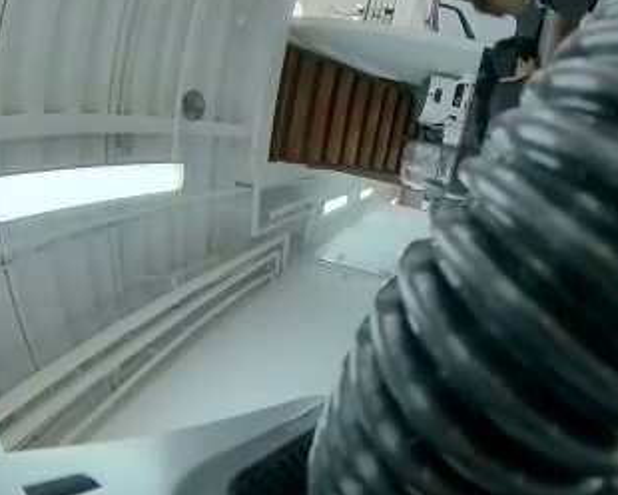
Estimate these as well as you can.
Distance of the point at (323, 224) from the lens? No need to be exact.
It's roughly 5.3 m from the lens.
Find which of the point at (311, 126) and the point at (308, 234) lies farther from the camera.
The point at (308, 234) sits farther back.
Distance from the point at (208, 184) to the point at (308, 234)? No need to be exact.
They're about 2.1 m apart.
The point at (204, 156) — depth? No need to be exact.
Roughly 2.6 m.
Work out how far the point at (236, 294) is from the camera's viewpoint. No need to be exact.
About 3.0 m from the camera.
